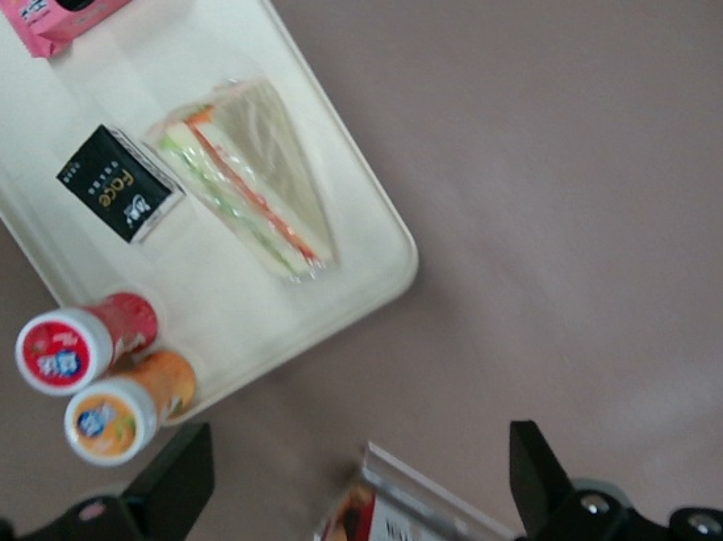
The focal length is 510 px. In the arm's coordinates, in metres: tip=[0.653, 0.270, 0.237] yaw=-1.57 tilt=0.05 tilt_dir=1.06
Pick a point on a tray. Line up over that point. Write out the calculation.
Tray: pixel (372, 273)
Going straight down, the gripper lands at: (401, 290)
Gap right in the image ≈ -0.022 m
Gap up in the image ≈ 0.013 m
Image right, in the arm's axes = (cos(yaw), sin(yaw)) = (cos(-1.57), sin(-1.57)) = (0.001, -1.000)
Image up, in the arm's axes = (-sin(yaw), cos(yaw)) = (1.000, 0.001)
Move = gap right × image right + gap up × image up = -0.022 × (0.001, -1.000) + 0.013 × (1.000, 0.001) = (0.013, 0.022) m
Target = tip + move = (0.653, 0.270) + (0.013, 0.022) = (0.666, 0.292) m
Length of the move = √(0.013² + 0.022²) = 0.026 m
Already lined up (within 0.02 m)? 0.026 ≥ 0.02, so no
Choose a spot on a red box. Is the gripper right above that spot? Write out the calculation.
Red box: pixel (392, 535)
Going straight down, the gripper lands at: (401, 290)
Gap right in the image ≈ -0.007 m
Gap up in the image ≈ -0.165 m
Image right, in the arm's axes = (cos(yaw), sin(yaw)) = (cos(-1.57), sin(-1.57)) = (0.001, -1.000)
Image up, in the arm's axes = (-sin(yaw), cos(yaw)) = (1.000, 0.001)
Move = gap right × image right + gap up × image up = -0.007 × (0.001, -1.000) + (-0.165) × (1.000, 0.001) = (-0.165, 0.007) m
Target = tip + move = (0.653, 0.270) + (-0.165, 0.007) = (0.488, 0.277) m
Length of the move = √((-0.165)² + 0.007²) = 0.165 m
Lined up (within 0.02 m)? 0.165 ≥ 0.02, so no
